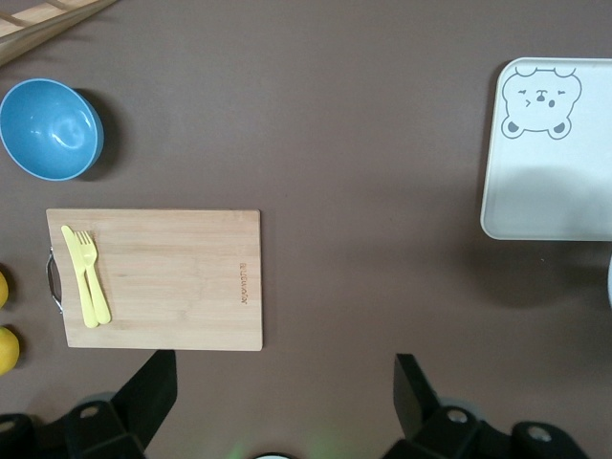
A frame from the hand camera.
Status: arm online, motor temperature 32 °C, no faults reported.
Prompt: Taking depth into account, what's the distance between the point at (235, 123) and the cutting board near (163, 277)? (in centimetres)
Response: 26.9 centimetres

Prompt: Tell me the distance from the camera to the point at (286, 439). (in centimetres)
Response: 67.8 centimetres

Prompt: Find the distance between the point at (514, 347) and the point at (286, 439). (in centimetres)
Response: 43.9 centimetres

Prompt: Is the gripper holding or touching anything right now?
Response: No, the gripper doesn't appear to be holding or touching anything.

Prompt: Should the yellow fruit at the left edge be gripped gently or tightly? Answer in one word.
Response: Gently

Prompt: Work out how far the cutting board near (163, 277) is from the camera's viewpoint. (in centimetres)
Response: 59.2 centimetres

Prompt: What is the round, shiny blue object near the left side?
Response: A blue bowl.

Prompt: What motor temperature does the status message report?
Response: The reported motor temperature is 32 °C.

